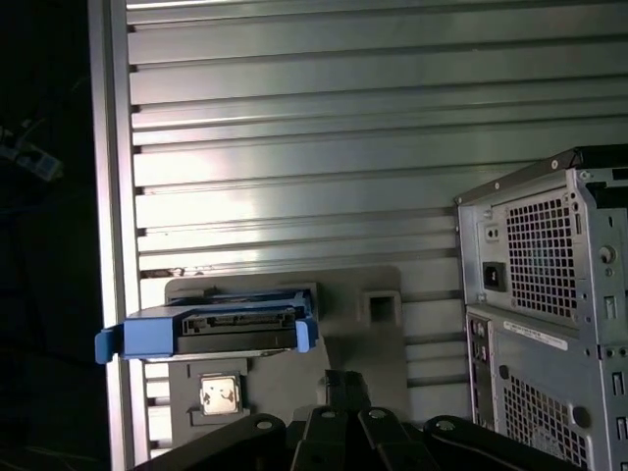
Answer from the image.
[request] How far away from the viewer does the ribbed metal table at 295,147 sit (cm)? A rough figure will do.
[reply] 37 cm
[request] Estimate depth: the grey fixture plate at 383,343. [cm] A rough figure will do.
[reply] 36 cm
[request] Estimate the camera's range to the spot at 73,367. [cm] A rough figure will do.
[reply] 117 cm
[request] Distance of the ribbed metal table at 295,147 relative to the grey fixture plate at 383,343 (cm)? A rough figure will do.
[reply] 20 cm
[request] For this photo, is the spot at 423,384 or the spot at 66,455 closer to the camera?
[reply] The spot at 423,384
[request] From this vantage point, how far off is the spot at 69,304 (cm)? A rough figure will do.
[reply] 117 cm
[request] How far is the spot at 78,52 from where the picture was taken (cm)? A rough figure will do.
[reply] 121 cm
[request] please estimate depth for the spot at 27,381
[cm] A rough figure will do.
[reply] 116 cm
